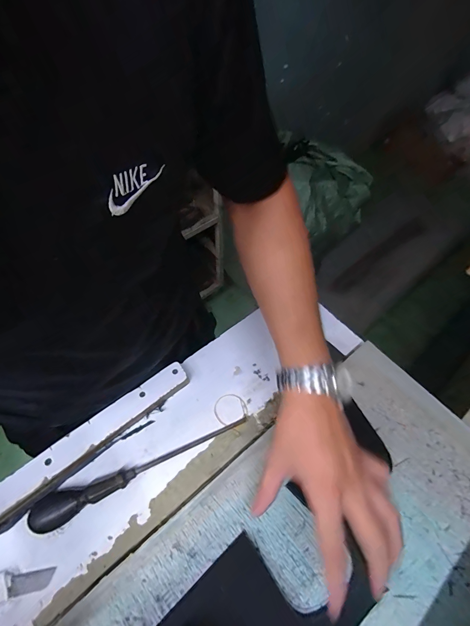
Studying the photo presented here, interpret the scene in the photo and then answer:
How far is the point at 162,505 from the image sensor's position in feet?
1.225

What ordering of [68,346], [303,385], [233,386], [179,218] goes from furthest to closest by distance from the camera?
[233,386]
[179,218]
[303,385]
[68,346]

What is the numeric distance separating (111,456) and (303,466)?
26.4cm

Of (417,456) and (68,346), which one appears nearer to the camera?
(68,346)

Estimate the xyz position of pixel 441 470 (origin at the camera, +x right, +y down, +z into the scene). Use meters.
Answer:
(0.258, 0.196, 0.375)

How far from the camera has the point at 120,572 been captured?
31.2 centimetres

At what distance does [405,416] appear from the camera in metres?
0.413

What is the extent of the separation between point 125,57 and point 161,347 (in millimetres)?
305

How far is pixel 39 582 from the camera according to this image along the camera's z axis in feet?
1.086

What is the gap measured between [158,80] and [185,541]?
0.473 meters

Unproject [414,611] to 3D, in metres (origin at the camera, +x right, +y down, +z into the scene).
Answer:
(0.182, 0.302, 0.304)

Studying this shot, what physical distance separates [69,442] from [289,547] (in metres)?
0.297

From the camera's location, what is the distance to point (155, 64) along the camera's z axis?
0.278 meters

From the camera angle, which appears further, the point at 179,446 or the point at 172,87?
the point at 179,446

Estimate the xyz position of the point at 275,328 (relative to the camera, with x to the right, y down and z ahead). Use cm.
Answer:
(4.4, 1.8, 33.0)

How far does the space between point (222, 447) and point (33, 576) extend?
0.245 m

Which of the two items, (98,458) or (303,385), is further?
(98,458)

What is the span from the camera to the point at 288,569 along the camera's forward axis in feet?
1.047

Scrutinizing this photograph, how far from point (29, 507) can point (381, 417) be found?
45.9 cm

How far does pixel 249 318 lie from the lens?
1.692 ft

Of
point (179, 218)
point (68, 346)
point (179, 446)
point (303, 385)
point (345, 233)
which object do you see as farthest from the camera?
point (345, 233)

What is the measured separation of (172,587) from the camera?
0.309 m

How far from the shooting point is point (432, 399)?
42.8cm
